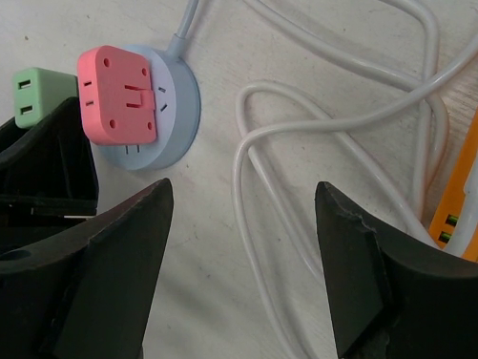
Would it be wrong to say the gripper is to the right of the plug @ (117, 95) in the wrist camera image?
No.
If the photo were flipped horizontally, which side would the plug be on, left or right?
Right.
